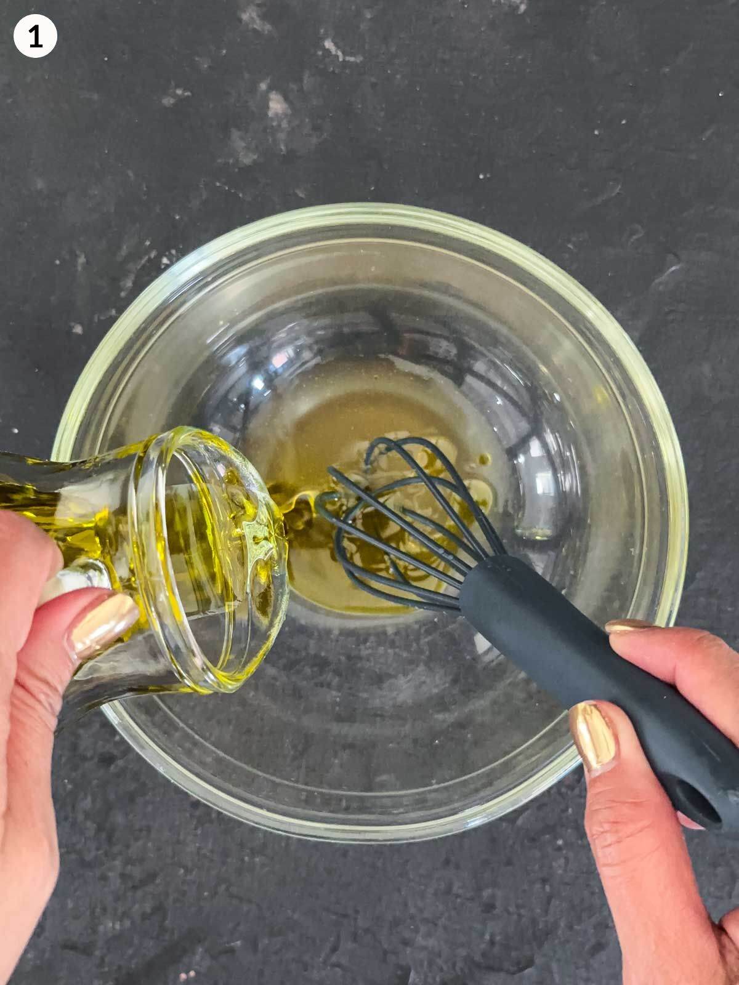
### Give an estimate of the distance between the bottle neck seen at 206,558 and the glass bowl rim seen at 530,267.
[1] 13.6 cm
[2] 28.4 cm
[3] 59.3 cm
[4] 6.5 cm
[1] 13.6 cm

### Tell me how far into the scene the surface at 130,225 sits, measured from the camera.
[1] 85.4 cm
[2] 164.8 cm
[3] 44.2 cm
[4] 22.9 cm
[3] 44.2 cm

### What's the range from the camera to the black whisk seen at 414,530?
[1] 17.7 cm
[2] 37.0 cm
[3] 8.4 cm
[2] 37.0 cm

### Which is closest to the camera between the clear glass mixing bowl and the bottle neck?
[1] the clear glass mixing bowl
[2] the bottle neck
[2] the bottle neck

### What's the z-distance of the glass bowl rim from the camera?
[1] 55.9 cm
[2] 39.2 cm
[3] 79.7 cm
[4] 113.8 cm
[2] 39.2 cm

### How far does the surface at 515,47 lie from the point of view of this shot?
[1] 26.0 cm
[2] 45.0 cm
[2] 45.0 cm

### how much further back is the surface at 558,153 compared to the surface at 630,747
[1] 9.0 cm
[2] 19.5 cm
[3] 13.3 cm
[3] 13.3 cm

